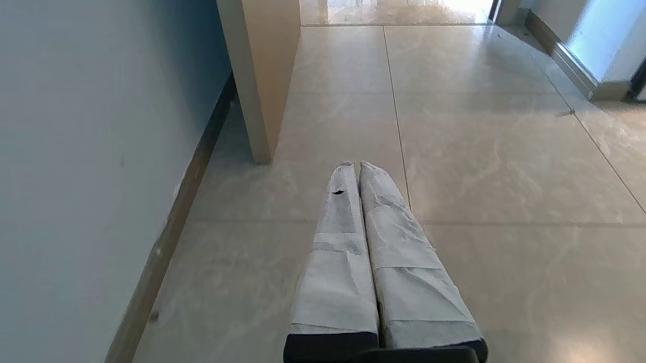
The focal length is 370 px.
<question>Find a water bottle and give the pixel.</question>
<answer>I can't see the water bottle here.</answer>
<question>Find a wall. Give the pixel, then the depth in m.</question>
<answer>65,154, 0.56 m</answer>
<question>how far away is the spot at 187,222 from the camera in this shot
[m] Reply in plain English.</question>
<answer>The spot at 187,222 sits about 0.96 m away.</answer>
